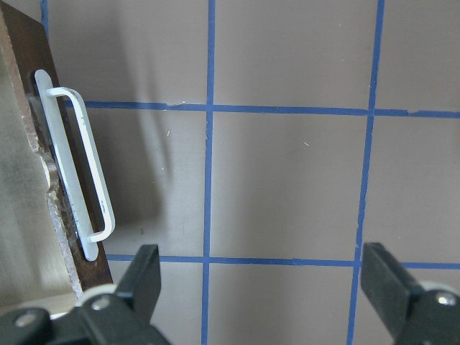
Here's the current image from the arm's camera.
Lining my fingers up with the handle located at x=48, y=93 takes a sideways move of 8 in left.
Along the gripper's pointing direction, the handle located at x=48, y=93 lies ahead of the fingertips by 8 in.
